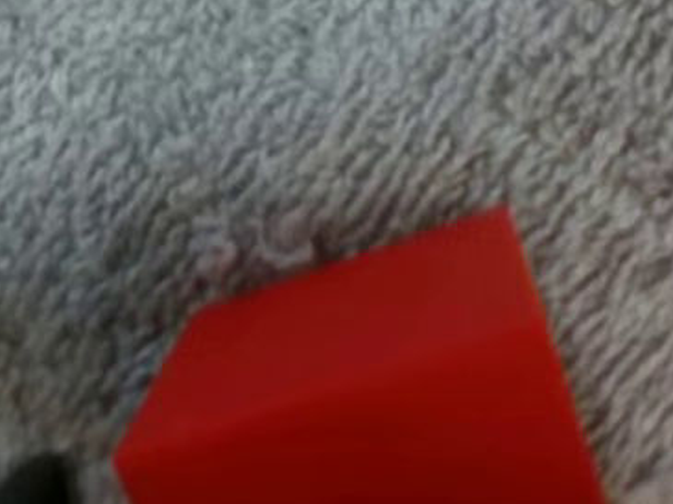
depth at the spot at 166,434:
98 millimetres
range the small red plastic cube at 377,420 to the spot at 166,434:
18 millimetres
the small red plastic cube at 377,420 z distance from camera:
95 millimetres
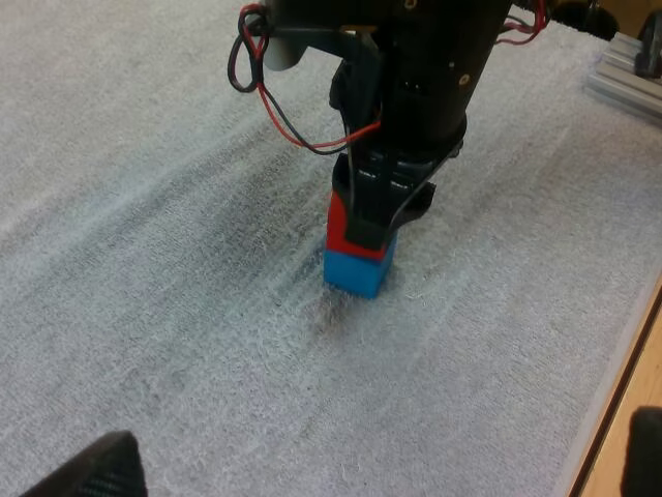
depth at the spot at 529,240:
492 millimetres
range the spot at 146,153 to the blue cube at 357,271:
222 millimetres
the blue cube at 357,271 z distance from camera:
431 millimetres
